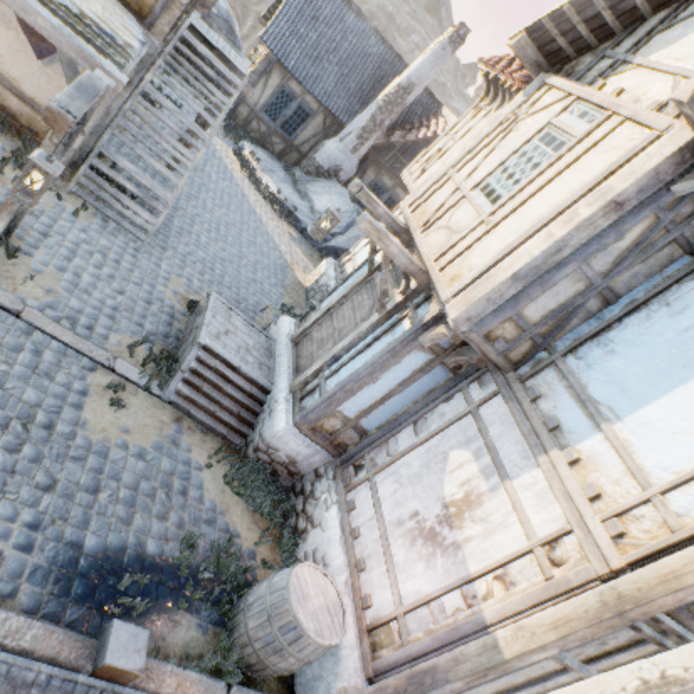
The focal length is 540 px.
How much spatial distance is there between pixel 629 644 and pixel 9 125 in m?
11.9

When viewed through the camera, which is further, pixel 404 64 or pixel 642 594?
pixel 404 64

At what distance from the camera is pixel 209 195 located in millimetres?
14288

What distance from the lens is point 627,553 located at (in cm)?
531

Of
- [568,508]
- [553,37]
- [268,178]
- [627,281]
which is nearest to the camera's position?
[568,508]

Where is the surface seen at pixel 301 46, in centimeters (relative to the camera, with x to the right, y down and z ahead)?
(-175, -1096, 1919)

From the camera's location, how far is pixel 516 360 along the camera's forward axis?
284 inches

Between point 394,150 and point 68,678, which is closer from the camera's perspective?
point 68,678

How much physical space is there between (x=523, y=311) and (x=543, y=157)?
230 centimetres

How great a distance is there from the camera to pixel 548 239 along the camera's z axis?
6.43m

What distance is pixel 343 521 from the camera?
309 inches

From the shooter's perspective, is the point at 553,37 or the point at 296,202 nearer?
the point at 553,37

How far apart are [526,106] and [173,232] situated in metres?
7.25

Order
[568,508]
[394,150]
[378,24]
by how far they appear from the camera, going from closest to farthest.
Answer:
[568,508]
[394,150]
[378,24]

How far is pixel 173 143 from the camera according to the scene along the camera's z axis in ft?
35.6

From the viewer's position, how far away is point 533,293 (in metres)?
6.61

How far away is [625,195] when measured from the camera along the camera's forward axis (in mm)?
6096

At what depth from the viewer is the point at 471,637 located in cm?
580

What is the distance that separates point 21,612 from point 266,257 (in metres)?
11.1

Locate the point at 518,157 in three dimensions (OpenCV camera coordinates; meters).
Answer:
(2.38, -2.73, 8.01)

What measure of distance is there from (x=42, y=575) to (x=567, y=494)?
5353 millimetres

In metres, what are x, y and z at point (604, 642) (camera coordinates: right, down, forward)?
(2.65, 3.11, 6.20)

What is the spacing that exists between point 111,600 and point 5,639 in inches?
47.6
